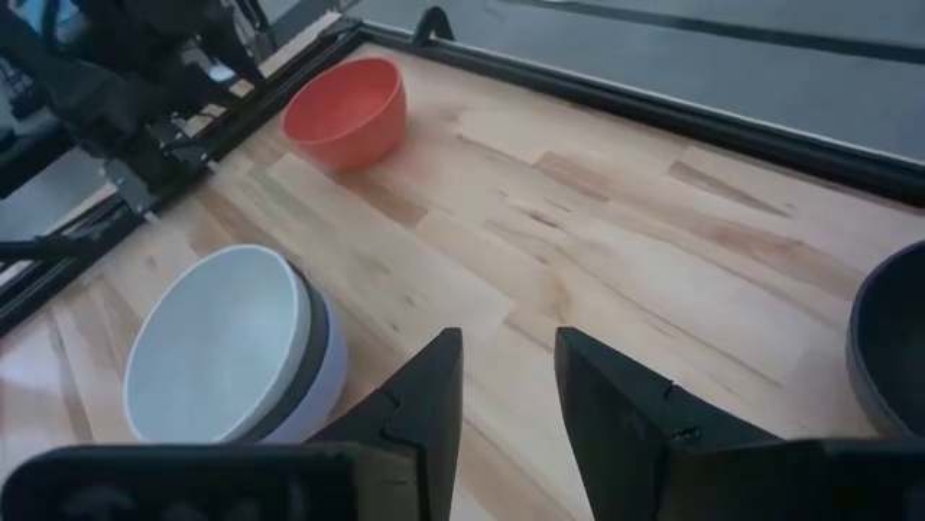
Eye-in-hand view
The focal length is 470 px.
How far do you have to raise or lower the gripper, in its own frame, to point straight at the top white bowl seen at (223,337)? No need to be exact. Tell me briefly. Move 0.12 m down.
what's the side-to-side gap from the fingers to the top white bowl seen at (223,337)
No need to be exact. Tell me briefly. Just about 0.19 m left.
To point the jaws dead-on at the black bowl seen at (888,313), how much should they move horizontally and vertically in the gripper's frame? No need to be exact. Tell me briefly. The gripper should go 0.22 m right and 0.06 m down.
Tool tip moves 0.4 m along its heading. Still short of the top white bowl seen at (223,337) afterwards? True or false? False.
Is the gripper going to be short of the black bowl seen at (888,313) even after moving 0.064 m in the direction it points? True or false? True.
